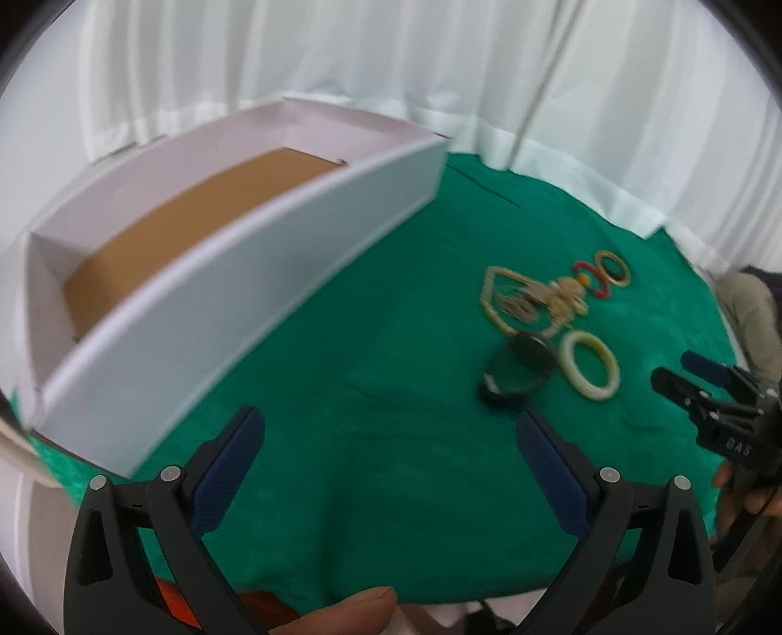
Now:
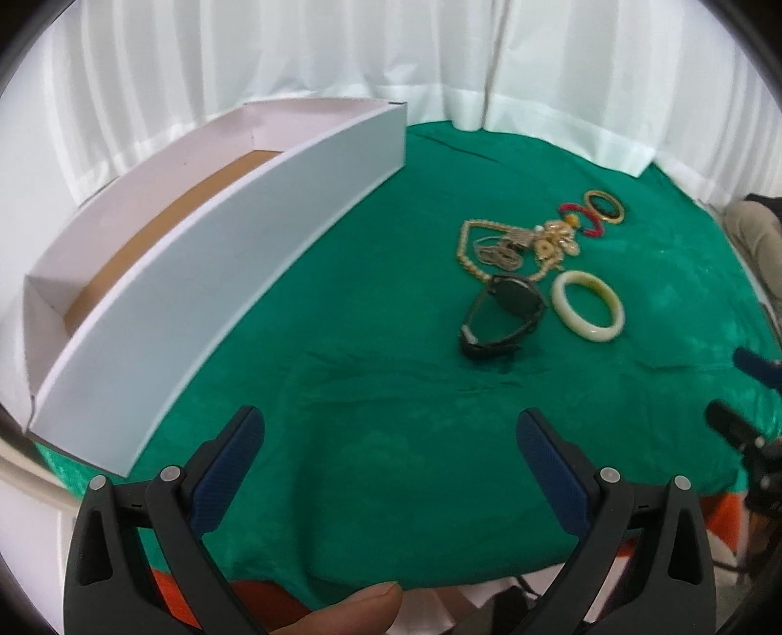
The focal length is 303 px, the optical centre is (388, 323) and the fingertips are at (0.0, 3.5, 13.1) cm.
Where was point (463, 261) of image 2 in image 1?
[485, 308]
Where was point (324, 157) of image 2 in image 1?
[374, 184]
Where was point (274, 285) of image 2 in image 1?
[305, 304]
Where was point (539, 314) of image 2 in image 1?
[549, 370]
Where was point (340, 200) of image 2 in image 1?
[376, 226]
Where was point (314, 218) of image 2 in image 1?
[351, 242]
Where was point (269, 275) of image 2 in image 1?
[299, 291]
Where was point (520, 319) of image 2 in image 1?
[532, 372]
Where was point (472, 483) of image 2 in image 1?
[481, 516]
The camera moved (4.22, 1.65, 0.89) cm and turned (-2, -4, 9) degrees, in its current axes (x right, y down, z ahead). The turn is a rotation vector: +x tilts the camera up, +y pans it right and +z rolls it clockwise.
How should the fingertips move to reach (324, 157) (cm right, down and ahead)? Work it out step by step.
Match in image 1: (374, 184)
Lens distortion: too large to triangulate
Estimated depth ≈ 23.6 cm
Right of the camera ≈ -5.8 cm
Down from the camera ≈ -14.8 cm
From the fingertips = (right, down, depth) - fingertips = (-5.8, -14.8, 23.6) - (0.0, 3.5, 13.1) = (-5.8, -18.3, 10.5) cm
Between the fingers? no
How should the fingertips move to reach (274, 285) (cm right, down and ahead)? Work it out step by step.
Match in image 1: (305, 304)
Lens distortion: too large to triangulate
Estimated depth ≈ 25.0 cm
Right of the camera ≈ -10.0 cm
Down from the camera ≈ -3.3 cm
From the fingertips = (right, down, depth) - fingertips = (-10.0, -3.3, 25.0) - (0.0, 3.5, 13.1) = (-10.0, -6.8, 11.9) cm
Between the fingers? no
